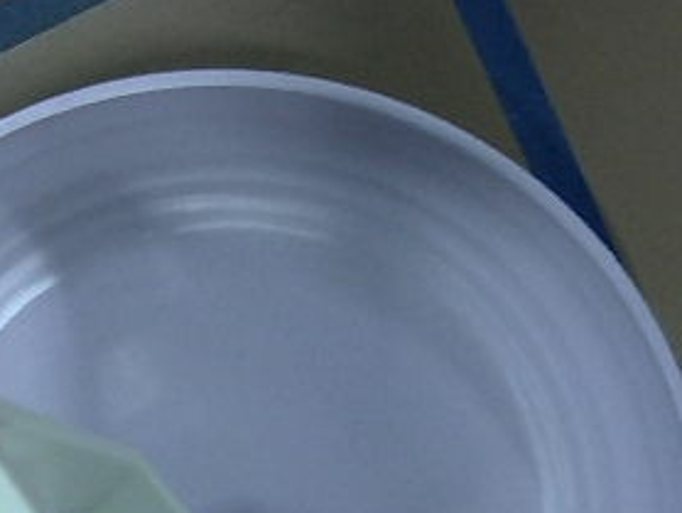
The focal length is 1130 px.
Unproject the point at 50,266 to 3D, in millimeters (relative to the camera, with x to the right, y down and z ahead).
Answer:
(-62, 2, 242)

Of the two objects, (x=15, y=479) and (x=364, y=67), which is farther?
(x=364, y=67)

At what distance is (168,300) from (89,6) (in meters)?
0.06

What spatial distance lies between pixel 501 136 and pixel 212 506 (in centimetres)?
10.3

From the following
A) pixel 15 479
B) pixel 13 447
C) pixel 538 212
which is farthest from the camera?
pixel 538 212

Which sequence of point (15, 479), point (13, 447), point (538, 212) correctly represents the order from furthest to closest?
point (538, 212), point (13, 447), point (15, 479)

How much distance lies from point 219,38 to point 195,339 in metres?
0.06

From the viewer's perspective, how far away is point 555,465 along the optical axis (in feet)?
0.82

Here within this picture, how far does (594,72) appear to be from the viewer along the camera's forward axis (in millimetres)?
251

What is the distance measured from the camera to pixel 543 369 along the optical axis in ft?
0.81

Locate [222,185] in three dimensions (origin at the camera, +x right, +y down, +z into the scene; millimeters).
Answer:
(-25, -15, 242)

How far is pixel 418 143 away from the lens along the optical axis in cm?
23.3

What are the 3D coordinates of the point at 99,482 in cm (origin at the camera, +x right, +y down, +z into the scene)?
(-4.8, 4.5, 22.4)

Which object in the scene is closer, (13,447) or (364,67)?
(13,447)

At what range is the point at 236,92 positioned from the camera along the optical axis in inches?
9.15

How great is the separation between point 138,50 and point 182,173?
0.03 meters

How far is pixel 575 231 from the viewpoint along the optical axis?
228 mm

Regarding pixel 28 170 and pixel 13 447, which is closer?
pixel 13 447

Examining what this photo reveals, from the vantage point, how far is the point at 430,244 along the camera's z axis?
0.800ft

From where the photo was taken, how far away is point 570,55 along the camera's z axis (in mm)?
251

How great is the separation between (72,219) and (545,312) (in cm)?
10.2

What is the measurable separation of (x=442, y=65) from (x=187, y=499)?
10.9 cm

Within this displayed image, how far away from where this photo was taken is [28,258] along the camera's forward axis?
0.791 ft
